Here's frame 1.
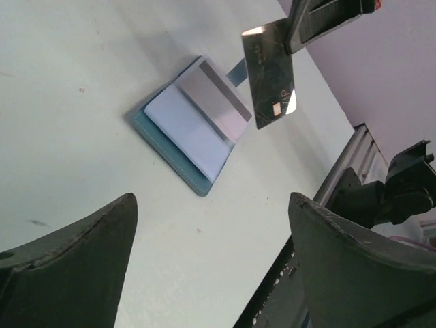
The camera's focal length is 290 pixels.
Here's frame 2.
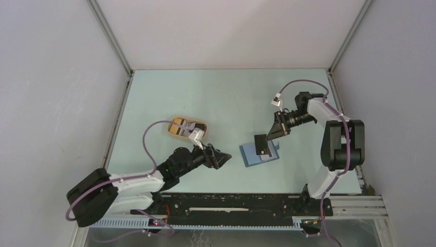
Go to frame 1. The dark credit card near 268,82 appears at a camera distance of 259 millimeters.
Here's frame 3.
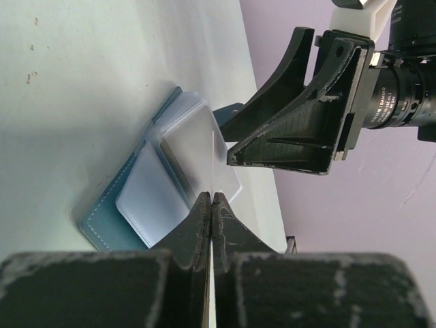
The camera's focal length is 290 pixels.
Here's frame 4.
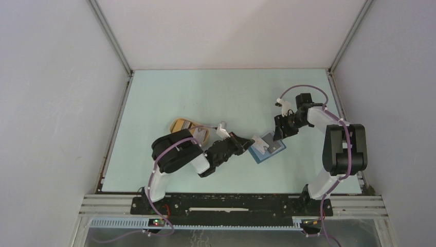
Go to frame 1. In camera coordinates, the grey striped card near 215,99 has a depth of 330 millimeters.
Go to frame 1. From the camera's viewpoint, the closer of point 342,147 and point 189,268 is point 189,268.
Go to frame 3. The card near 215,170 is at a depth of 240 millimeters.
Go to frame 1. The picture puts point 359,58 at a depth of 647 millimeters.
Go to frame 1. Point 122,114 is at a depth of 266 millimeters.
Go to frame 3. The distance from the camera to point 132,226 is 156 millimeters.
